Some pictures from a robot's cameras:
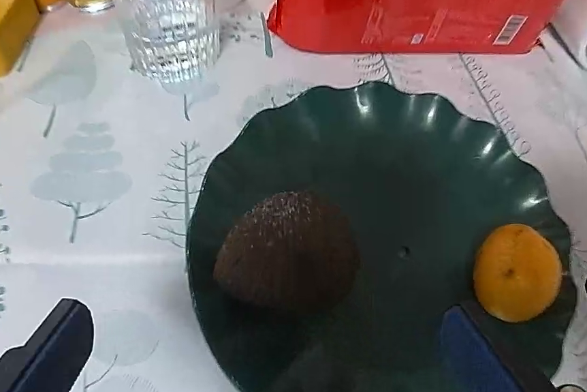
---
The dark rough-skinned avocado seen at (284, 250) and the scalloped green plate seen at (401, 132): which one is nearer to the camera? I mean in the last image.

the dark rough-skinned avocado

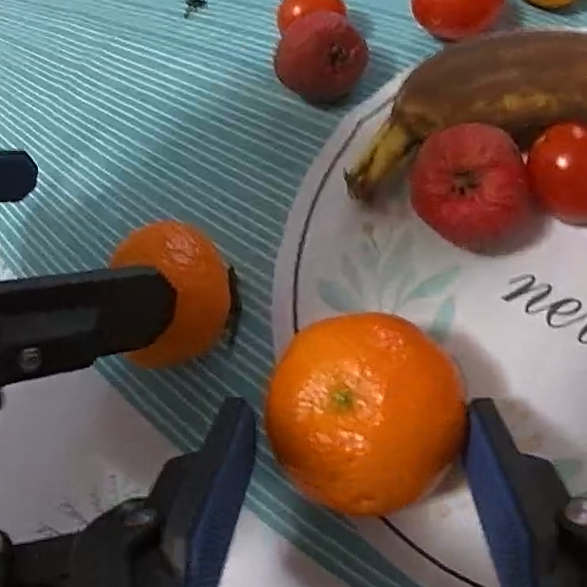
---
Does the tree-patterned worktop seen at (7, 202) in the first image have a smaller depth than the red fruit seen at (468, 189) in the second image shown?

nope

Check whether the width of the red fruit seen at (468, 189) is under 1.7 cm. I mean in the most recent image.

nope

